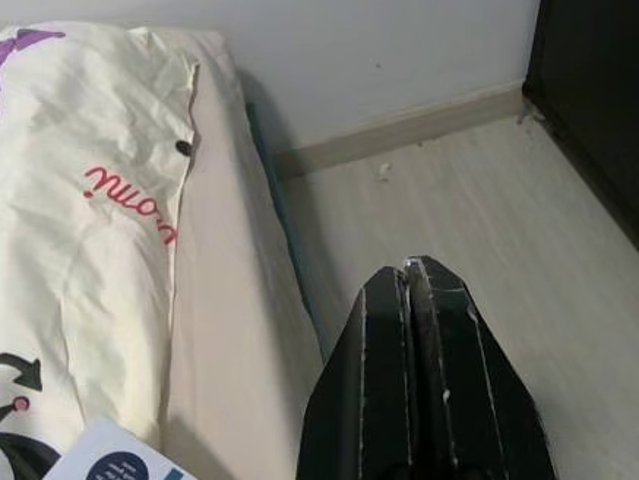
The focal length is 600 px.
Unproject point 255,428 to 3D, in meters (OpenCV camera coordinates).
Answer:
(-0.045, 0.136, 0.449)

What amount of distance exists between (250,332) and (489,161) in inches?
29.12

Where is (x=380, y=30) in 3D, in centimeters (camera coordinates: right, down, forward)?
(9.7, -32.6, 93.1)

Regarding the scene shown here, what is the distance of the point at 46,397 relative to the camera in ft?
1.48

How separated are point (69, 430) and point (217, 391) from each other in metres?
0.10

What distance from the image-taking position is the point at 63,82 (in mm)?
604

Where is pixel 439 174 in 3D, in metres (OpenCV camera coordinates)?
(0.223, -0.118, 1.101)

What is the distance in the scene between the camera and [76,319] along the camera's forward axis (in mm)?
482

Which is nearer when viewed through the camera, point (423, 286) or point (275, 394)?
point (423, 286)

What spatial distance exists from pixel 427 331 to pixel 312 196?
3.406ft

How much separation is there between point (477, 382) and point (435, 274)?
0.02 m

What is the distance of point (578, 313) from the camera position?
2.954ft

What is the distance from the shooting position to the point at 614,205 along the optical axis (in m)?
0.90

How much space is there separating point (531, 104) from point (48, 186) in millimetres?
872

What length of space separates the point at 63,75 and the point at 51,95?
0.03 m

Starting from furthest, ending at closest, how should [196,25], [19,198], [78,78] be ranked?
[196,25], [78,78], [19,198]

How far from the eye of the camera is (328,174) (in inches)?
44.83

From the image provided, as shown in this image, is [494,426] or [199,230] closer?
[494,426]

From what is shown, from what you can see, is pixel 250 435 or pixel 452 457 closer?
pixel 452 457

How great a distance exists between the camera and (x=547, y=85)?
0.98 meters

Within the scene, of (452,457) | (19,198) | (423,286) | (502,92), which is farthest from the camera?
(502,92)

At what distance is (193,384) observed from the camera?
47.7cm

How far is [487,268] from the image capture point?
3.184ft
